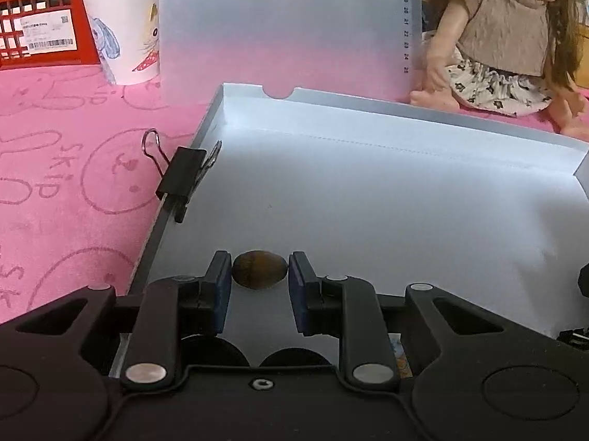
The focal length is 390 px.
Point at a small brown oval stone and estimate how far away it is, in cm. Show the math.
Position in the image: (259, 285)
Endpoints: (259, 250), (259, 290)
Apparent size = 290 - 250 = 40 px
True size: about 1.8 cm
Distance from the camera = focal length * true size / apparent size = 390 * 1.8 / 40 = 17.6 cm
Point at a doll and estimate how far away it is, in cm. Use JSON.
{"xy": [509, 38], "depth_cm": 28.9}
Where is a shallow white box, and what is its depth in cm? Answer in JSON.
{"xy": [395, 111], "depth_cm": 24.5}
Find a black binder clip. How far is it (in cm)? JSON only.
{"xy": [184, 173], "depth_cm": 18.0}
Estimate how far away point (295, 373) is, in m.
0.062
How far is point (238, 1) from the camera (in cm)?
29.3
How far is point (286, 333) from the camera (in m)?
0.153
